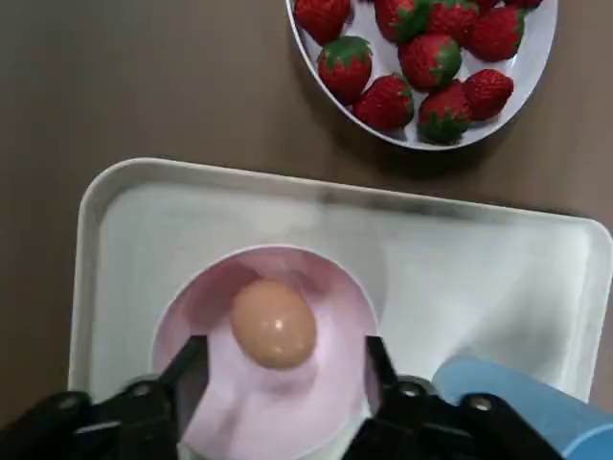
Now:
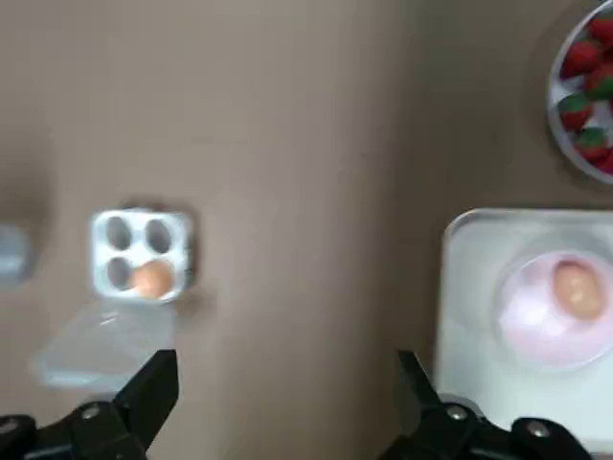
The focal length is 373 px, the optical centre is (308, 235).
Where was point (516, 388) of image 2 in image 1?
out of view
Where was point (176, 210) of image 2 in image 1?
out of view
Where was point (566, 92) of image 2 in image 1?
out of view
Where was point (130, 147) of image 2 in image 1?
out of view
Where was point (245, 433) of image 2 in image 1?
out of view
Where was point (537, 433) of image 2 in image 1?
on the gripper
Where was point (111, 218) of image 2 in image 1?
out of view
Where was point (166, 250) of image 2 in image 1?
out of view
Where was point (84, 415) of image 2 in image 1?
on the gripper
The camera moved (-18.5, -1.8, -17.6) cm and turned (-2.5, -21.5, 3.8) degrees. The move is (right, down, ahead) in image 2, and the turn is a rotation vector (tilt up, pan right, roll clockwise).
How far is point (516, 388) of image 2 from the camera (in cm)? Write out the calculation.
Match in image 1: out of view, so can't triangulate
Depth ≈ 42.1 cm
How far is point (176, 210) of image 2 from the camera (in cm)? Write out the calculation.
Match in image 1: out of view, so can't triangulate
Depth ≈ 43.4 cm
